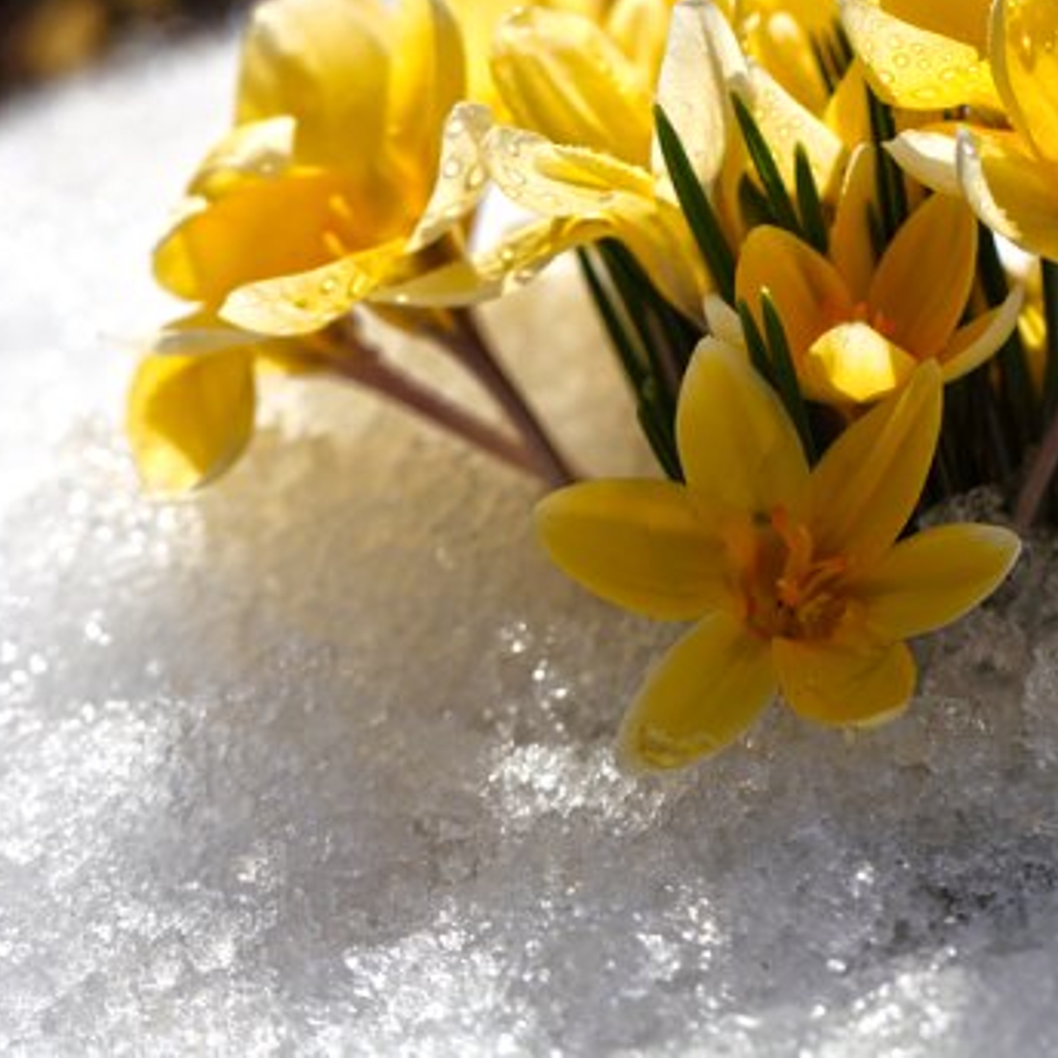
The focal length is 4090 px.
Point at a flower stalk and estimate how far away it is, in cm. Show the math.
Location: (425, 404)
Edge pixels: (318, 342), (561, 478)
Span in pixels = √((561 - 318)² + (478 - 342)²) = 278 px
Physical span ≈ 3.2 cm
Distance = focal length · physical span / span in pixels = 4090 · 3.2 / 278 = 47.1 cm
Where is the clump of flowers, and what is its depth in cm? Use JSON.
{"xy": [890, 186], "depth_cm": 43.5}
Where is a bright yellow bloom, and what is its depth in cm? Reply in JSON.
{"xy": [299, 201], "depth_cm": 45.5}
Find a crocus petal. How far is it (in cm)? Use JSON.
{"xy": [1041, 56], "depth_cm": 41.6}
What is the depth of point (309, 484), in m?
0.491
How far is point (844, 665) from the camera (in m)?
0.423
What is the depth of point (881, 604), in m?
0.426
